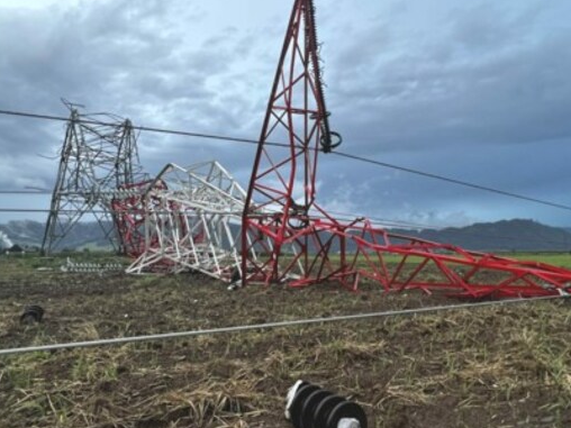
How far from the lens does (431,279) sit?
18466mm

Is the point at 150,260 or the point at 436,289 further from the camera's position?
the point at 150,260

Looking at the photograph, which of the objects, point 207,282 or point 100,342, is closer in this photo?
point 100,342

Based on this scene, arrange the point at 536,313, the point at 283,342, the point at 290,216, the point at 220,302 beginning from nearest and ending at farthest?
the point at 283,342 → the point at 536,313 → the point at 220,302 → the point at 290,216

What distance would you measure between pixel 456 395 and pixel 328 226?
1038cm

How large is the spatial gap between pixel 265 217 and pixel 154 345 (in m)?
10.2

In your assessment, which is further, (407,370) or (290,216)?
(290,216)

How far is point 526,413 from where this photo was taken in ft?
14.2

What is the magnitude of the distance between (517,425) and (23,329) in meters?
7.14

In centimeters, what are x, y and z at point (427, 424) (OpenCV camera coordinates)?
(111, 167, 409)

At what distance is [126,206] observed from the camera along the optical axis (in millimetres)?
32035

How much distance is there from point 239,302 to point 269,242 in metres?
5.12

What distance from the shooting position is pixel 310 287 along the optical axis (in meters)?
15.3

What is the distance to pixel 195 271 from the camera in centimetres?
2144

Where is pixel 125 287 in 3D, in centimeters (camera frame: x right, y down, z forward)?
(-533, 244, 1600)

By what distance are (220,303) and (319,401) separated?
8129 millimetres

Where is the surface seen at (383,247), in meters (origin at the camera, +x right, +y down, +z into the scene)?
(2.44, 0.86, 12.89)

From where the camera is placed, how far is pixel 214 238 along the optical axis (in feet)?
65.9

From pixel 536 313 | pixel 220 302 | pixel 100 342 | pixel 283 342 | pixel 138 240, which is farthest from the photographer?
pixel 138 240

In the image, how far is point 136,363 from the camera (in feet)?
18.2

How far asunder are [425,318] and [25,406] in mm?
6426

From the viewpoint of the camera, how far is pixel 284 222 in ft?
51.1

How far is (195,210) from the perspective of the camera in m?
20.3
